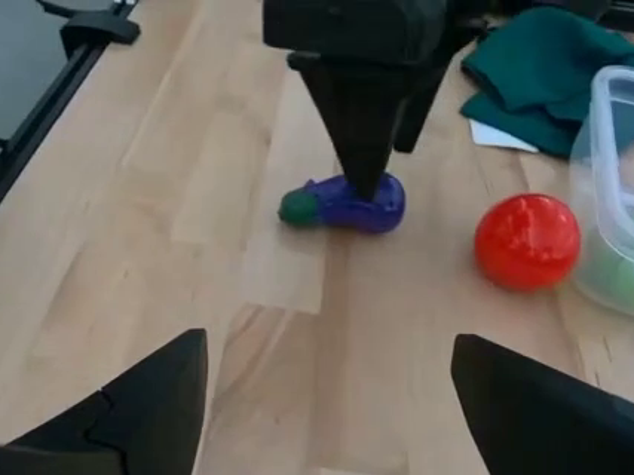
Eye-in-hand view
> How far away is the red tomato @ (x=527, y=239) from the hand's fingertips in centimeters? Roughly is fine.
19 cm
